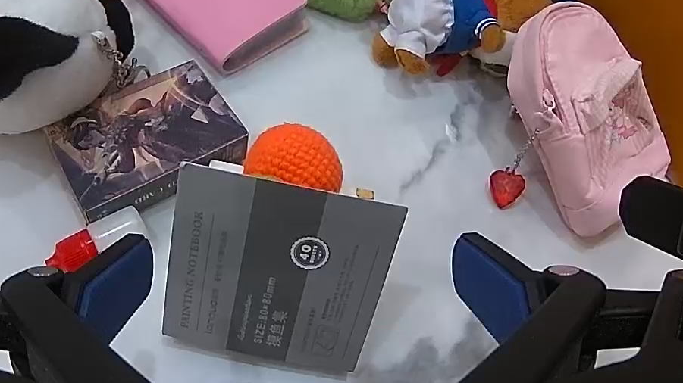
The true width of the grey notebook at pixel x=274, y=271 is eight centimetres.
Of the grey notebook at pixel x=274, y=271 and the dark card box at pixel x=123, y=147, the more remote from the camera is the dark card box.
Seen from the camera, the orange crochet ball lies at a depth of twenty-three centimetres.
